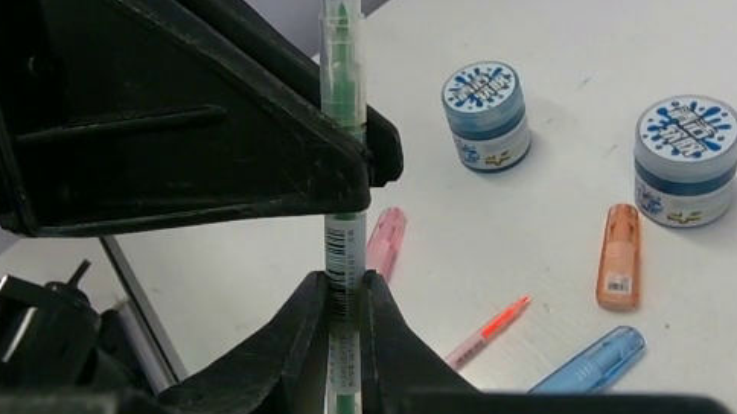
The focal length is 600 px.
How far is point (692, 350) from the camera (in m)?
0.370
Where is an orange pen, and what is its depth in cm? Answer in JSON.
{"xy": [486, 332], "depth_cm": 42.1}
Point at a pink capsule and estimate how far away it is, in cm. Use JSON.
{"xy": [386, 241], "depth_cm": 49.4}
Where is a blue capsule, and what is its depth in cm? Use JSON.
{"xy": [585, 361], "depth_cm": 37.6}
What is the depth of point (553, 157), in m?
0.501
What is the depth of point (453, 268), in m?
0.467
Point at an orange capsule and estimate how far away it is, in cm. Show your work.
Position in the image: (620, 256)
Opposite edges: (600, 257), (640, 257)
Span in the image = 640 - 600 = 40 px
True span ≈ 2.6 cm
Depth = focal length · true span / span in the image = 600 · 2.6 / 40 = 39.0 cm
